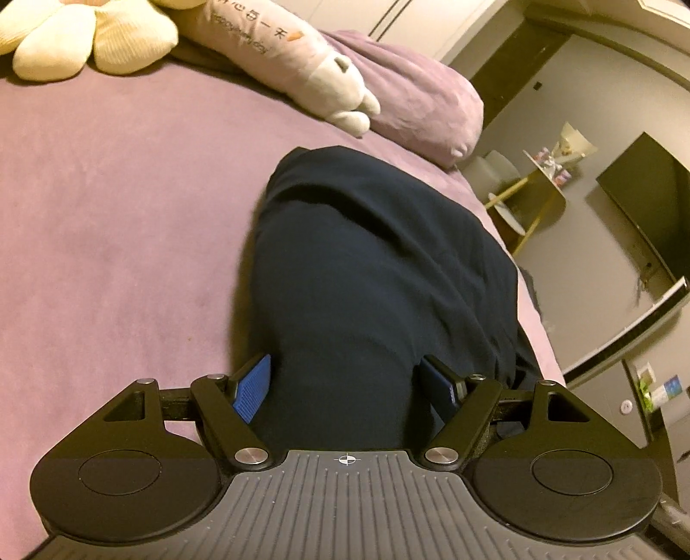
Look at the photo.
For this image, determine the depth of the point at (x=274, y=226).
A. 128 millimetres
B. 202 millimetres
B
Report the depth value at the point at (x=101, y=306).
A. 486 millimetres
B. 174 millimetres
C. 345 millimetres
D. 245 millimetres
B
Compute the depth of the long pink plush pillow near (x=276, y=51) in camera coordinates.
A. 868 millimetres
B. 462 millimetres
B
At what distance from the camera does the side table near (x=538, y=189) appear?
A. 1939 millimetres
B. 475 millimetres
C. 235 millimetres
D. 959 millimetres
A
